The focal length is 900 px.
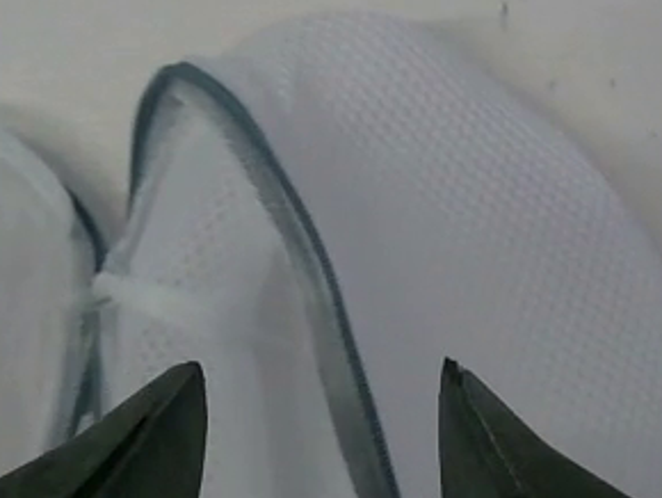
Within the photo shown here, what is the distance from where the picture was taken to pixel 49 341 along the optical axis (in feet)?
0.977

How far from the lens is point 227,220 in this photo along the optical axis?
25.1 centimetres

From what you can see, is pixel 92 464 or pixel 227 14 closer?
pixel 92 464

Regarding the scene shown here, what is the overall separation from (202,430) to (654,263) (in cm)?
18.5

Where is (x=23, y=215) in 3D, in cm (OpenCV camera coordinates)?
(-10.4, -1.1, 30.7)

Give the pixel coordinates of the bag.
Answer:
(503,250)

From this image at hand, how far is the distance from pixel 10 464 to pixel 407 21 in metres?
0.198

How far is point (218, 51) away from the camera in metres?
0.313

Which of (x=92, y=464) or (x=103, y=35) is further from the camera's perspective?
(x=103, y=35)

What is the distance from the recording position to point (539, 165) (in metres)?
0.281

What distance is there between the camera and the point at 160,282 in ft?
0.832

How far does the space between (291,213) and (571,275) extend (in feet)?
0.404

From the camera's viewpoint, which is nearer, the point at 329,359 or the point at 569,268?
the point at 329,359

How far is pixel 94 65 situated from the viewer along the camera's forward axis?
315 mm

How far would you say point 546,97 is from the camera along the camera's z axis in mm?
302

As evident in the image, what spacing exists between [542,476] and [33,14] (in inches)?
11.04

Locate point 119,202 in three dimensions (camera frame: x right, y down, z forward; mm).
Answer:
(-71, -16, 305)

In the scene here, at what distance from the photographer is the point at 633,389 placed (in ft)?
0.908
